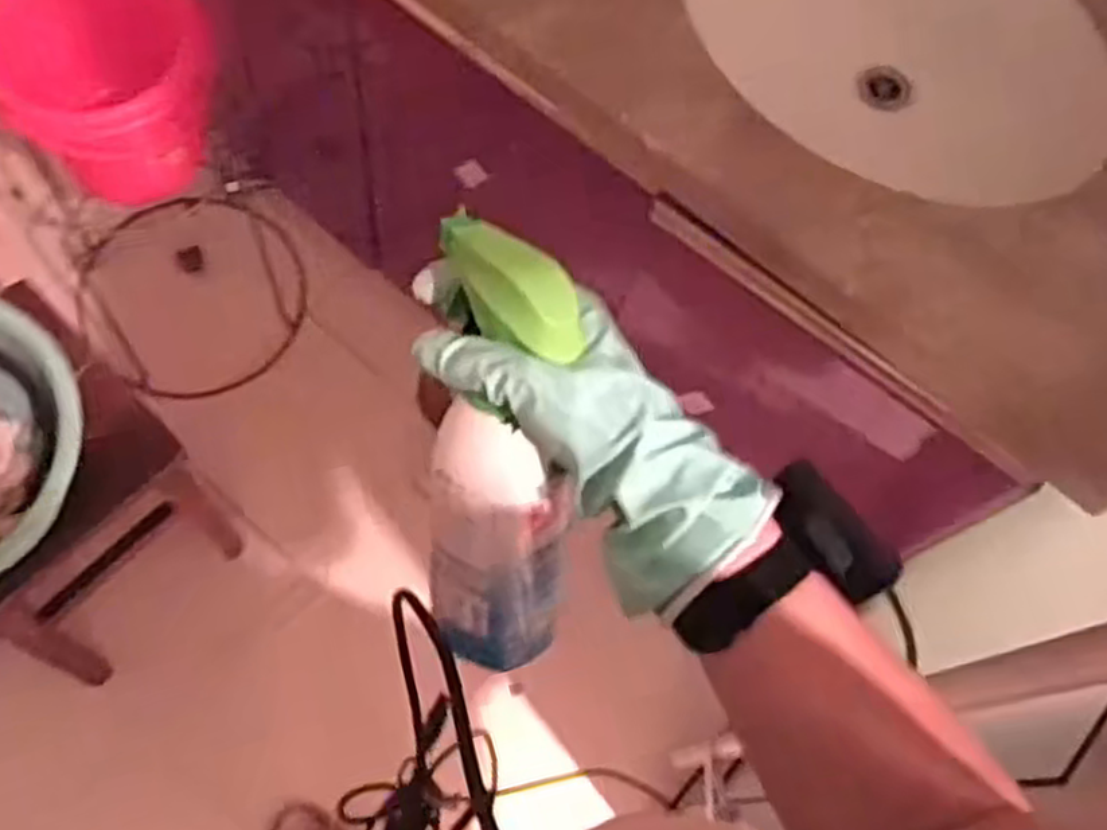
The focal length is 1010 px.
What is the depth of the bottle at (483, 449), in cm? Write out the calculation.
Edge pixels: (497, 225), (505, 672)
Actual span ~ 22.4 cm
Span in the image = sqrt((505 - 497)**2 + (672 - 225)**2) = 447 px
Distance from the camera = focal length * actual span / span in the image = 1010 * 22.4 / 447 = 50.6 cm
